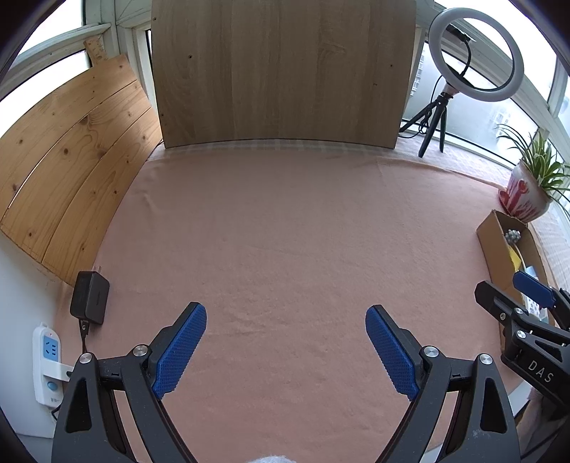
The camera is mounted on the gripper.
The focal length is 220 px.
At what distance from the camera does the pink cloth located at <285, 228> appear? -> I'd say 0.304 meters.
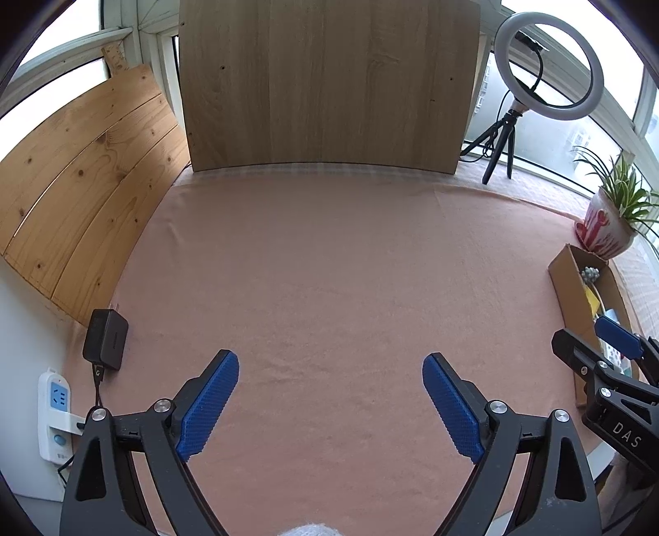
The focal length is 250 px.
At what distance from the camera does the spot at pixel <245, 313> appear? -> I'd say 0.266 meters.
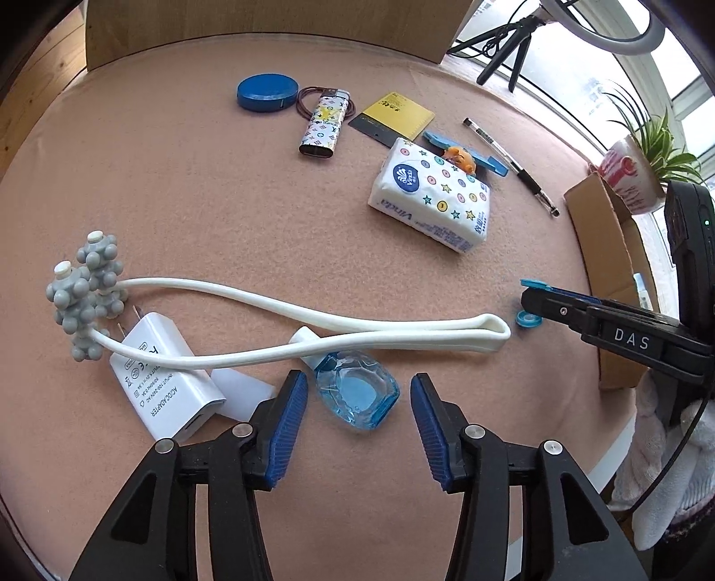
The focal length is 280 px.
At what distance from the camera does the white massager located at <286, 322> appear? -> I'd say 0.131 meters.
